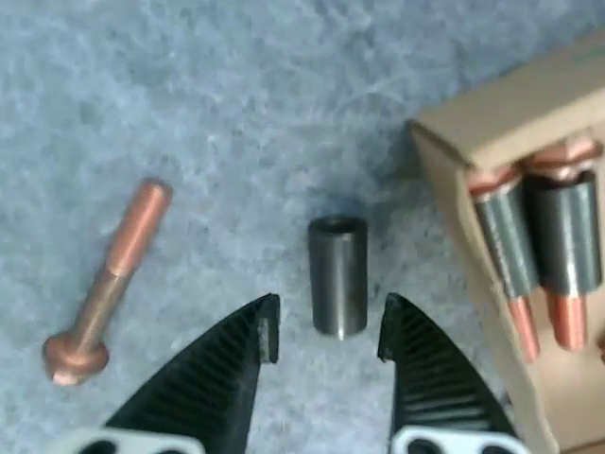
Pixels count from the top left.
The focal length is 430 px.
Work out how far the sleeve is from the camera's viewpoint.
124mm.
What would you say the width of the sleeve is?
17mm.
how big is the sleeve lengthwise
38mm.
